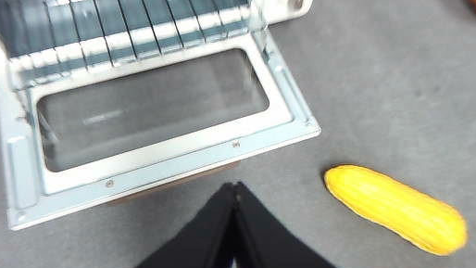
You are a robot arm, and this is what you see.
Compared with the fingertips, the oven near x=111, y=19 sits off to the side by 13 cm left.
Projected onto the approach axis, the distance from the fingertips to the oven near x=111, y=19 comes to 36 cm.
